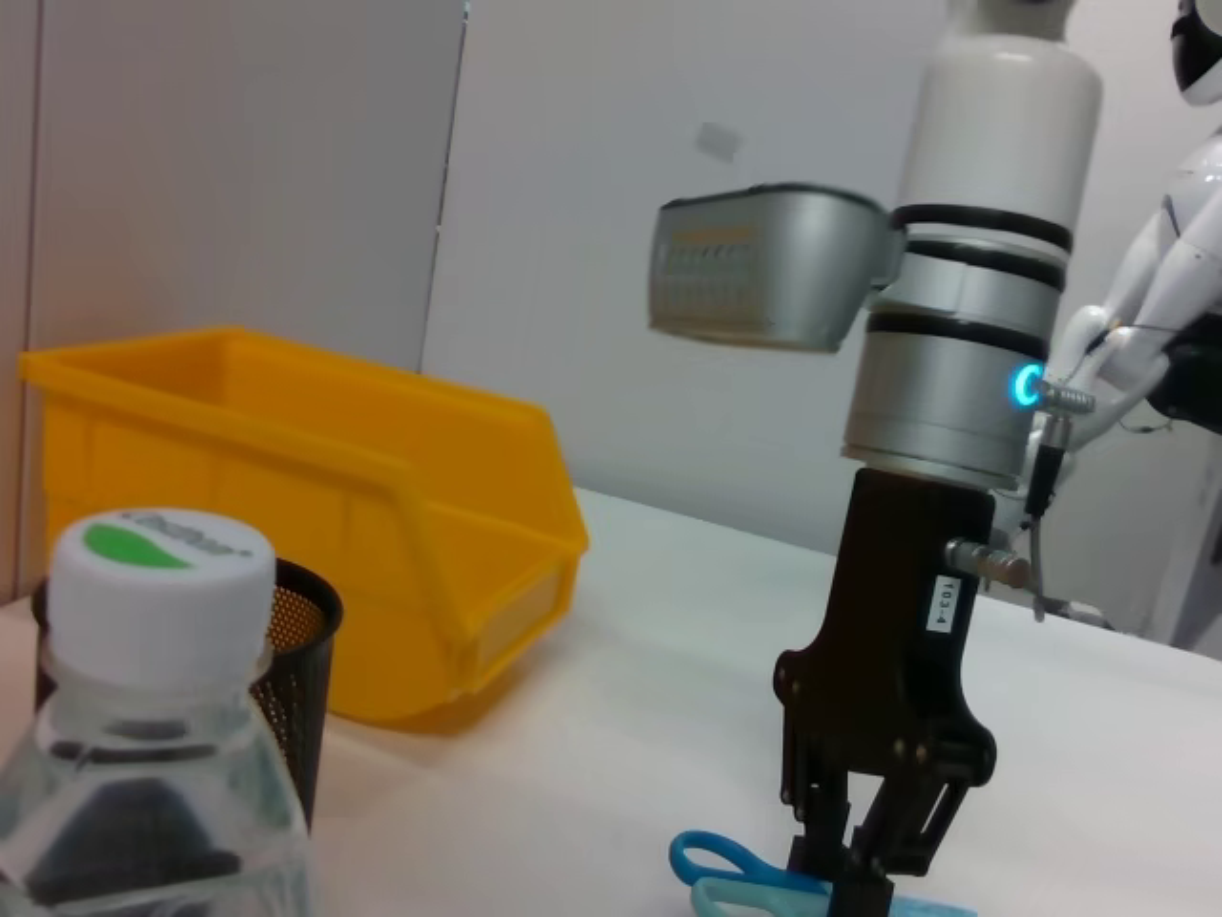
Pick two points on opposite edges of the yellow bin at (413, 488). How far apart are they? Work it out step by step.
Physical size ≈ 23.8 cm
Edge pixels: (43, 457), (570, 594)
Size in the image = √((570 - 43)² + (594 - 457)²) = 545 px
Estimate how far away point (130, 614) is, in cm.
16.6
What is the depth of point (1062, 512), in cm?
225.9
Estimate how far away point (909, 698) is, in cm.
34.3
